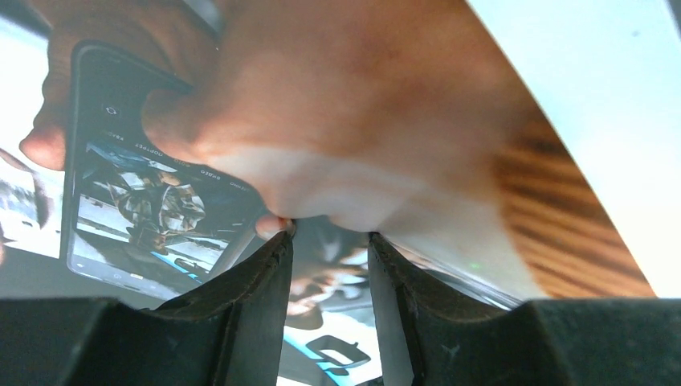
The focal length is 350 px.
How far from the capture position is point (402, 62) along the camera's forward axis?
0.308 ft

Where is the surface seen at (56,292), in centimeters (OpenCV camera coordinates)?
(-14.8, 5.1, 18.3)

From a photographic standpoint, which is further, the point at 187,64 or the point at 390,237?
the point at 390,237

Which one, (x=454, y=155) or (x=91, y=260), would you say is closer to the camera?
(x=454, y=155)

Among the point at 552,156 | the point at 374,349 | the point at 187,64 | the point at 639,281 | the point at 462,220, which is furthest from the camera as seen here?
the point at 374,349

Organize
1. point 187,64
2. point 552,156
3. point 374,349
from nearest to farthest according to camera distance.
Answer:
point 187,64 < point 552,156 < point 374,349

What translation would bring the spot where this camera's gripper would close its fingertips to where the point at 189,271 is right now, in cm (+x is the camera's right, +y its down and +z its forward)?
(-6.7, 1.8, 1.7)

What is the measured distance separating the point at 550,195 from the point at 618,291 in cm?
9.0

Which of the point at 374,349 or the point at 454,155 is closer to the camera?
the point at 454,155

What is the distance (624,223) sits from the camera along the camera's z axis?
0.457 ft

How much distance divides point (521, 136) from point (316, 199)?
73 millimetres

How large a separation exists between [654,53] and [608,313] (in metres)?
0.097

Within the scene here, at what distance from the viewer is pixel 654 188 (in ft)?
0.410

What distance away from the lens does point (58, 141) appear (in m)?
0.111

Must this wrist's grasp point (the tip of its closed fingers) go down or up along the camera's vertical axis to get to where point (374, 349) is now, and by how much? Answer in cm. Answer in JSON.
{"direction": "down", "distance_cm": 8.6}

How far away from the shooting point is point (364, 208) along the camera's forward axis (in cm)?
13.6

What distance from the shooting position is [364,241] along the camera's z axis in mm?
151

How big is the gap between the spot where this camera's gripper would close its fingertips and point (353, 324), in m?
0.084

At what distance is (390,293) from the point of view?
0.091m

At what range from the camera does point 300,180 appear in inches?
4.94

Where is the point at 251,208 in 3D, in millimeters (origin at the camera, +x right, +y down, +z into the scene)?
(-32, 5, 135)

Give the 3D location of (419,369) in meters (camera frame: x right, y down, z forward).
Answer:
(0.016, 0.032, 0.063)

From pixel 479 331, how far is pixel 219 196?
4.26 inches

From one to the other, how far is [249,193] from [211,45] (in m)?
0.055

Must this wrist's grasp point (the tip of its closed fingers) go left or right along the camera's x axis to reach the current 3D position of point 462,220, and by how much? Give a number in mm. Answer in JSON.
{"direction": "right", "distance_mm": 54}

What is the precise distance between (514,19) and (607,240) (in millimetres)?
114

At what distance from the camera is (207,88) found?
0.100m
